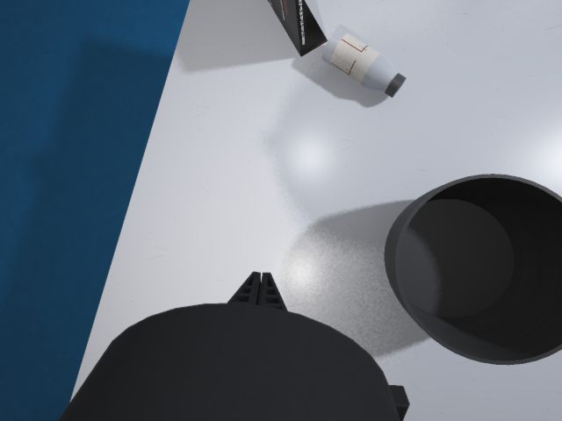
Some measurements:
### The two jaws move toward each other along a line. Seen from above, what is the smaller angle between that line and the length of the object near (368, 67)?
35°

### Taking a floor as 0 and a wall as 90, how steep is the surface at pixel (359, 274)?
0°

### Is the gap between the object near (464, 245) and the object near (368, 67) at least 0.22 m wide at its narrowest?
no

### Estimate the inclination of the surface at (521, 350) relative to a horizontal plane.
89°

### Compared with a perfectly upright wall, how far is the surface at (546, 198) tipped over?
1°

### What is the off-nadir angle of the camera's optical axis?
9°

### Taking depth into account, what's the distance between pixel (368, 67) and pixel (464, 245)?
0.28 m

